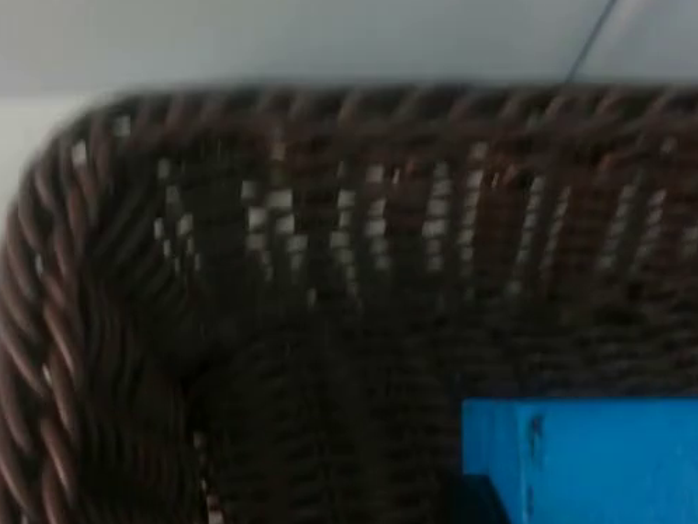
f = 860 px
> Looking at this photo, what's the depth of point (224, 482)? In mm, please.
Depth: 193 mm.
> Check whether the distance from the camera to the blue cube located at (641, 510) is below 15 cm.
yep
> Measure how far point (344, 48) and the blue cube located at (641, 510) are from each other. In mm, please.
~197 mm
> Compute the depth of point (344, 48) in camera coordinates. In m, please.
Somewhere near 0.268 m.
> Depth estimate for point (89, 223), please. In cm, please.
It's 16.2 cm away.
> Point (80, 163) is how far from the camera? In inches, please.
It's 6.6 in away.
